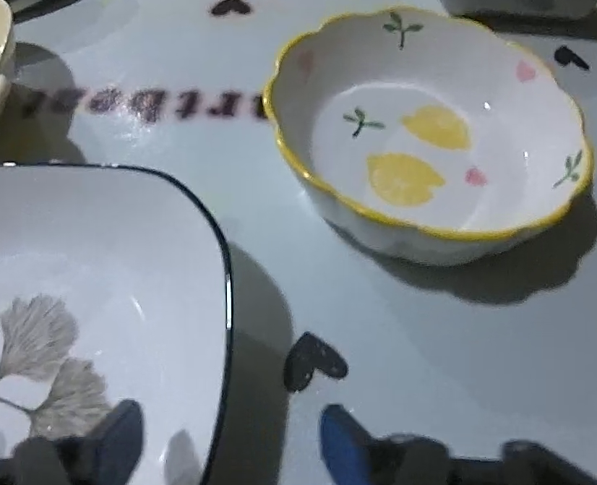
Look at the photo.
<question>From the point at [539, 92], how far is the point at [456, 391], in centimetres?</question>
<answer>15.6 centimeters.</answer>
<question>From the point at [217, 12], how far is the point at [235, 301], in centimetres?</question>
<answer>22.0 centimeters.</answer>
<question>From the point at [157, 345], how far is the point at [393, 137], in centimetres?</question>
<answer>15.0 centimeters.</answer>
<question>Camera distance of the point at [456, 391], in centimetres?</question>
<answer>20.4 centimeters.</answer>
